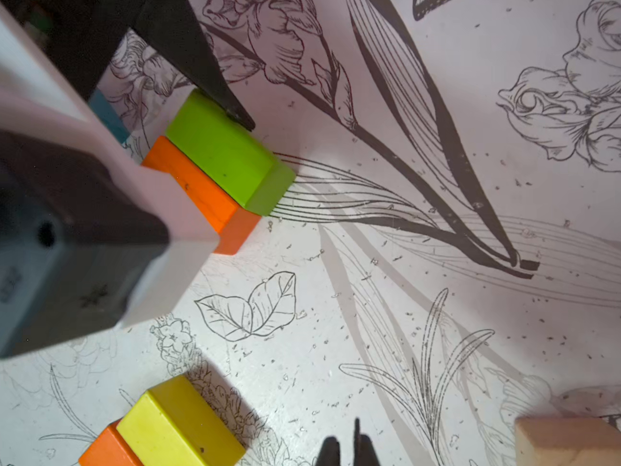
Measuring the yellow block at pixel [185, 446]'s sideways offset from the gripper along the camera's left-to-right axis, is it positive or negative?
negative
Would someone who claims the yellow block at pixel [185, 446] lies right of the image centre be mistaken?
yes
